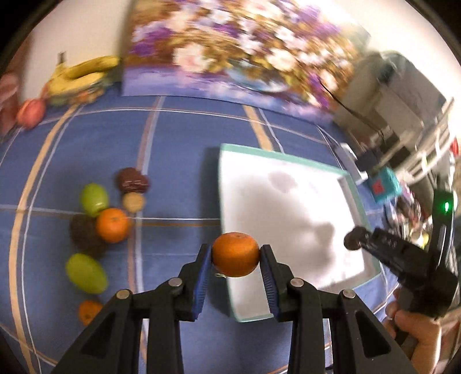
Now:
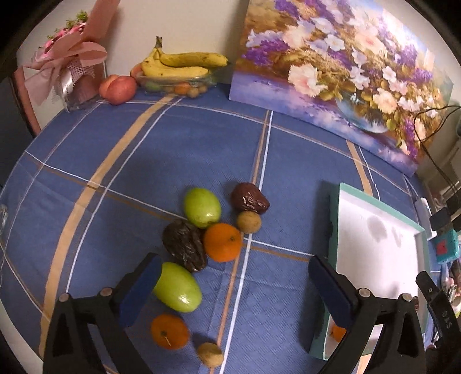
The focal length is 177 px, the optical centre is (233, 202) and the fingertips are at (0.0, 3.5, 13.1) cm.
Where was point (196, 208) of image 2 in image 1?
[88, 201]
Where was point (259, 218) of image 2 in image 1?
[142, 196]
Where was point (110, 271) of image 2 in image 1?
[47, 277]
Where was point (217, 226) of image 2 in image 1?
[105, 211]
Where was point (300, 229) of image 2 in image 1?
[188, 198]
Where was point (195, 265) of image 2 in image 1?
[96, 251]
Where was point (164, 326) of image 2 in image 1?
[87, 310]
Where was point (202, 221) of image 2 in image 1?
[93, 211]
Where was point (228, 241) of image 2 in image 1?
[113, 223]
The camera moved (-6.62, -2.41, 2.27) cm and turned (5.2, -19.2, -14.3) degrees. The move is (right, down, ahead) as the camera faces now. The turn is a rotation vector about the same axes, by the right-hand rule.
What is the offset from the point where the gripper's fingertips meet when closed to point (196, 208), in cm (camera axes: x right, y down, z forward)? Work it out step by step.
Match in image 1: (88, 201)
Lens distortion: too large to triangulate
Estimated depth ≈ 17.3 cm
Right of the camera = (x − centre x) × depth / focal length = (196 − 233) × 17.3 / 177 = -3.6 cm
Down from the camera = (y − centre y) × depth / focal length = (208 − 202) × 17.3 / 177 = 0.6 cm
From the fingertips = (right, down, depth) − fingertips = (-3.6, 0.6, 17.3) − (0.0, 3.5, 13.1) = (-3.6, -2.9, 4.2) cm
Between the fingers? no
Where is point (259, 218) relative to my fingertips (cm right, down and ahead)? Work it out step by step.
Match in image 1: (142, 196)
Lens distortion: too large to triangulate
Estimated depth ≈ 18.9 cm
Right of the camera ≈ 2.9 cm
Down from the camera ≈ 1.8 cm
From the fingertips = (right, down, depth) − fingertips = (2.9, 1.8, 18.9) − (0.0, 3.5, 13.1) = (2.9, -1.7, 5.8) cm
Between the fingers? no
